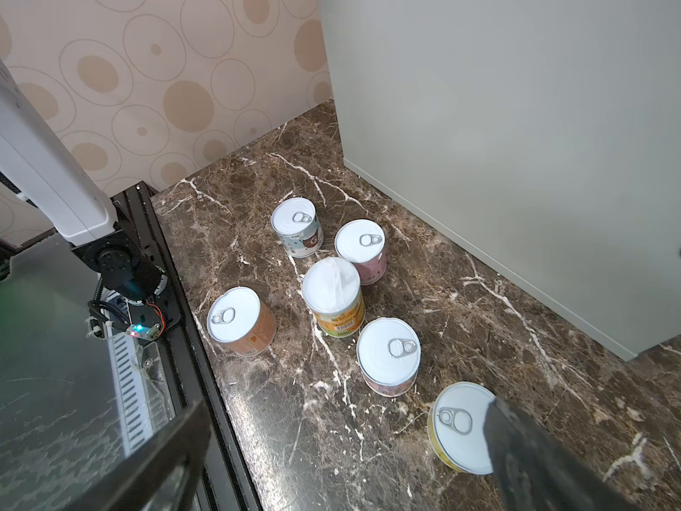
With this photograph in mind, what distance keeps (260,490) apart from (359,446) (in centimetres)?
12.3

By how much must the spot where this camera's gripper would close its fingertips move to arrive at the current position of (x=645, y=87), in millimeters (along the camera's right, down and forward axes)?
(212, -160, 97)

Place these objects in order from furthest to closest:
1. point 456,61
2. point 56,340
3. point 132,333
point 56,340 > point 132,333 > point 456,61

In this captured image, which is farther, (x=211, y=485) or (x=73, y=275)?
(x=73, y=275)

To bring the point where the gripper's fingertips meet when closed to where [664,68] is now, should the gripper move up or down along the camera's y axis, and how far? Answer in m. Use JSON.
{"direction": "up", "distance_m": 0.165}

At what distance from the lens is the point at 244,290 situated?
1.349 feet

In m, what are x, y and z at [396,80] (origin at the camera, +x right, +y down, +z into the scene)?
(0.073, -0.211, 0.363)

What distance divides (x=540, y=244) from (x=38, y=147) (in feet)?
1.85

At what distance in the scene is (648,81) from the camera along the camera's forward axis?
7.45 inches

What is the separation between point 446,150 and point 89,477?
59.5cm

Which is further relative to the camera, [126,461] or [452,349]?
[452,349]

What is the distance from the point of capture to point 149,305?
1.569 feet

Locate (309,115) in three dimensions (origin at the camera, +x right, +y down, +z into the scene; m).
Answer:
(-0.078, -0.341, 0.739)

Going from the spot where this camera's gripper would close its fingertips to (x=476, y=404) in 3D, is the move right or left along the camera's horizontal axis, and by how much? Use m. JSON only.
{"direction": "right", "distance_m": 0.138}

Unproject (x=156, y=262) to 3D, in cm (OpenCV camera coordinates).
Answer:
(-33.8, 1.2, 53.7)

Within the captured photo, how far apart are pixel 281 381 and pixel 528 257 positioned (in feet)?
1.19

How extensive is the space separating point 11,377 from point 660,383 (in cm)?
90.0

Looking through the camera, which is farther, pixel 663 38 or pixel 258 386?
pixel 258 386

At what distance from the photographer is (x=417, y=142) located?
39.8 cm

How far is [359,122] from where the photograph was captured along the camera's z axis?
48.1 centimetres

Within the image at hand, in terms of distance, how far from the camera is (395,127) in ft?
1.36

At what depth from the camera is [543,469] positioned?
0.07 meters

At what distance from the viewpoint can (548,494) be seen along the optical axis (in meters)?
0.07

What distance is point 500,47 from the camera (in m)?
0.25

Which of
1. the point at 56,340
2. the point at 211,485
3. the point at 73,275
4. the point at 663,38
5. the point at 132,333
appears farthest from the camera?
the point at 73,275

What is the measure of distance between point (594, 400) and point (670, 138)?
0.901 ft

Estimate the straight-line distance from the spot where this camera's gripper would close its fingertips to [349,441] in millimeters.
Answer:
297
